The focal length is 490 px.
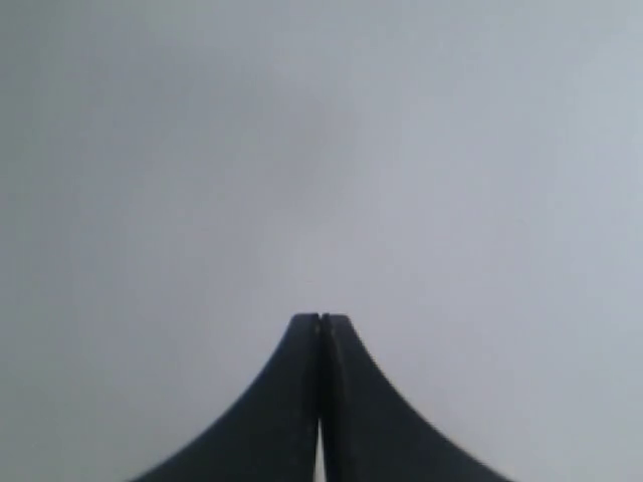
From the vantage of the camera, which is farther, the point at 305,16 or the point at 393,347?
the point at 393,347

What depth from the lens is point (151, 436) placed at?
0.516m

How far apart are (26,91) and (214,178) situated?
19.5 cm

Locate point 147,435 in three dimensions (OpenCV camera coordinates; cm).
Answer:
(-17.9, 22.4, 51.6)

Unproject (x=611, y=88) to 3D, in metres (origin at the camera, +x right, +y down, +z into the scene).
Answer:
(0.281, -0.125, 0.481)

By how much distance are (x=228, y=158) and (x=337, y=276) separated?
0.161 meters

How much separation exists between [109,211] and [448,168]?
33.9 cm

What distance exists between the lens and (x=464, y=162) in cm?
48.9

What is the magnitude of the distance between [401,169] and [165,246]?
24.8 centimetres

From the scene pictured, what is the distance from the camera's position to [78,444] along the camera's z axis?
51.8 cm

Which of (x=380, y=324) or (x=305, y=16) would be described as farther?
(x=380, y=324)

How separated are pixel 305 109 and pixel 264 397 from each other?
0.424m

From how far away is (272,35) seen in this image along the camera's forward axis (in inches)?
18.72

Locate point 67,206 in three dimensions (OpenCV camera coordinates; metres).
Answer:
(-0.249, -0.012, 0.492)

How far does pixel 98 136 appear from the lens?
1.590 ft

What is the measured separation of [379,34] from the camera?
47.6cm

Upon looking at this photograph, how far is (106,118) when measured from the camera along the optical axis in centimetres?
48.3

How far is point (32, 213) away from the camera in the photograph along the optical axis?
0.492 meters

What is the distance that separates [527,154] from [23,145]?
1.613 ft

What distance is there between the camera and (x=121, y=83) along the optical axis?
0.479 meters
